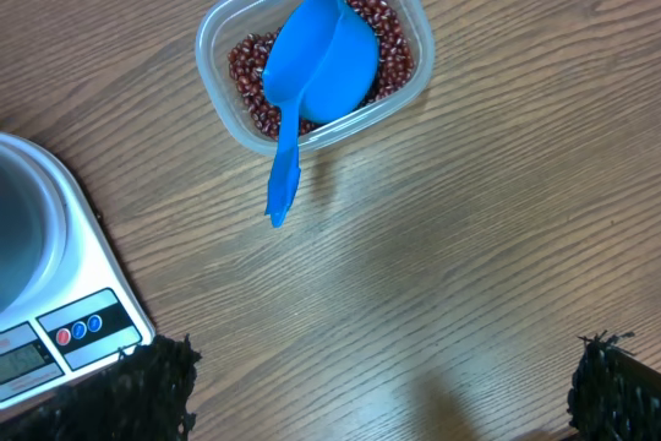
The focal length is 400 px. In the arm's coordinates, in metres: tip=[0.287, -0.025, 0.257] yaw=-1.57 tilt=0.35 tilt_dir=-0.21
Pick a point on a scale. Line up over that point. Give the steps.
Scale: pixel (75, 319)
Spot straight below the gripper: (366, 232)
Error right in the picture ≈ -0.247 m
Error up in the picture ≈ -0.072 m
Picture right, in the arm's axes = (cos(yaw), sin(yaw)) = (cos(-1.57), sin(-1.57)) = (0.001, -1.000)
Picture up, in the arm's axes = (-sin(yaw), cos(yaw)) = (1.000, 0.001)
Move = error right × picture right + error up × picture up = -0.247 × (0.001, -1.000) + (-0.072) × (1.000, 0.001) = (-0.072, 0.247) m
New position = tip + move = (0.287, -0.025) + (-0.072, 0.247) = (0.215, 0.222) m
Length of the move = √((-0.072)² + 0.247²) = 0.257 m
Lined up before the move (within 0.02 m)? 0.257 ≥ 0.02, so no
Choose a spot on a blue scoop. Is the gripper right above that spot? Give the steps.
Blue scoop: pixel (322, 63)
Spot straight below the gripper: (366, 232)
Error right in the picture ≈ -0.031 m
Error up in the picture ≈ 0.120 m
Picture right, in the arm's axes = (cos(yaw), sin(yaw)) = (cos(-1.57), sin(-1.57)) = (0.001, -1.000)
Picture up, in the arm's axes = (-sin(yaw), cos(yaw)) = (1.000, 0.001)
Move = error right × picture right + error up × picture up = -0.031 × (0.001, -1.000) + 0.120 × (1.000, 0.001) = (0.120, 0.031) m
New position = tip + move = (0.287, -0.025) + (0.120, 0.031) = (0.407, 0.006) m
Length of the move = √(0.120² + 0.031²) = 0.124 m
Lined up (within 0.02 m)? 0.124 ≥ 0.02, so no
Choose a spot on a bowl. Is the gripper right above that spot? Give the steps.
Bowl: pixel (227, 32)
Spot straight below the gripper: (366, 232)
Error right in the picture ≈ -0.102 m
Error up in the picture ≈ 0.151 m
Picture right, in the arm's axes = (cos(yaw), sin(yaw)) = (cos(-1.57), sin(-1.57)) = (0.001, -1.000)
Picture up, in the arm's axes = (-sin(yaw), cos(yaw)) = (1.000, 0.001)
Move = error right × picture right + error up × picture up = -0.102 × (0.001, -1.000) + 0.151 × (1.000, 0.001) = (0.151, 0.102) m
New position = tip + move = (0.287, -0.025) + (0.151, 0.102) = (0.438, 0.077) m
Length of the move = √(0.151² + 0.102²) = 0.182 m
Lined up (within 0.02 m)? 0.182 ≥ 0.02, so no
